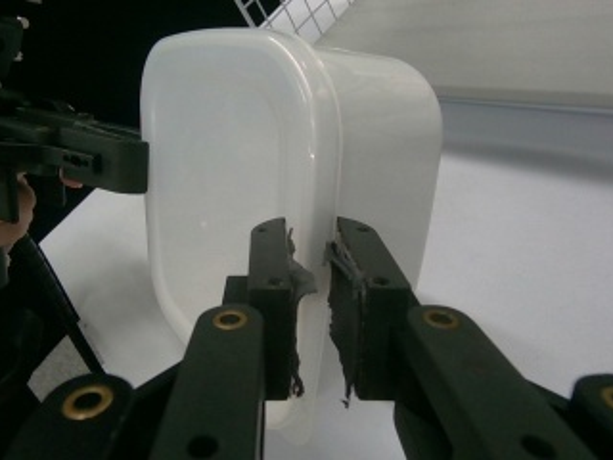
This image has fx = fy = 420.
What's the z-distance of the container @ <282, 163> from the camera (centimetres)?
11.2 centimetres.
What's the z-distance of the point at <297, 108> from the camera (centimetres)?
9.9 centimetres.
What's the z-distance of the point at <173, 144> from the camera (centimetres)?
16.5 centimetres.
